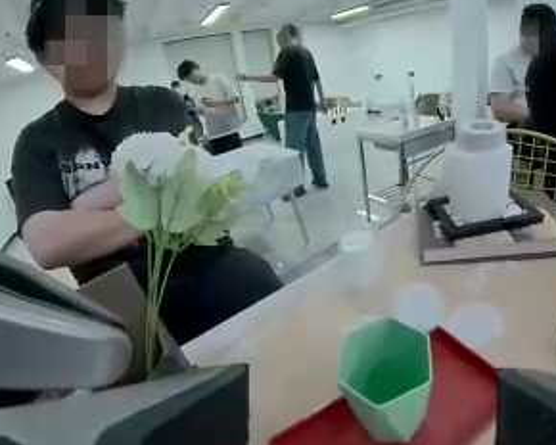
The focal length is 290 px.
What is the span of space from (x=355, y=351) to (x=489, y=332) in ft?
0.540

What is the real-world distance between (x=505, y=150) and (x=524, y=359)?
0.845 feet

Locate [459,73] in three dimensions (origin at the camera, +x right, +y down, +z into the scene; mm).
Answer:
(1307, -1166, 1746)

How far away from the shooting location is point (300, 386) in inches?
10.52

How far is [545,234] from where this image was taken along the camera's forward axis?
0.275 m

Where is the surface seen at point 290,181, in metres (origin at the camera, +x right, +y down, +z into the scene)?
(0.071, -0.253, 1.798)

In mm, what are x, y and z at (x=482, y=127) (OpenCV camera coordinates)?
(258, -128, 301)

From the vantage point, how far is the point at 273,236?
228.1 centimetres

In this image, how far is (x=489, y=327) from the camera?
23.9 centimetres

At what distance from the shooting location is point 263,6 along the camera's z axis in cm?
392.0

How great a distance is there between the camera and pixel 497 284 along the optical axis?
0.280 meters

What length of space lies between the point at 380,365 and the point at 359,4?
518.5cm

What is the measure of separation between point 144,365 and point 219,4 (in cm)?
418.5

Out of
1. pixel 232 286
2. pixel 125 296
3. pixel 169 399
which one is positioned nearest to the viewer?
pixel 169 399

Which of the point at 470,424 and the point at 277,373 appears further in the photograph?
the point at 277,373

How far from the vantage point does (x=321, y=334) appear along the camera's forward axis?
1.039 feet

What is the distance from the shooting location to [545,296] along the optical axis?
23.3 cm

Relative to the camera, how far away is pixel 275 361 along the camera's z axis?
0.304 metres

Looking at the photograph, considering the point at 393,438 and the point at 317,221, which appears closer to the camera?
the point at 393,438

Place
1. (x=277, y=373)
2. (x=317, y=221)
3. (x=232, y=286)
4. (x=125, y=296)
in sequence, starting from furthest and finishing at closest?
(x=317, y=221) > (x=232, y=286) > (x=277, y=373) > (x=125, y=296)

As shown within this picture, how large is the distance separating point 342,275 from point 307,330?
101 mm

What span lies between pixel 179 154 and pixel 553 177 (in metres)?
0.832

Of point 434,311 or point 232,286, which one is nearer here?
point 434,311
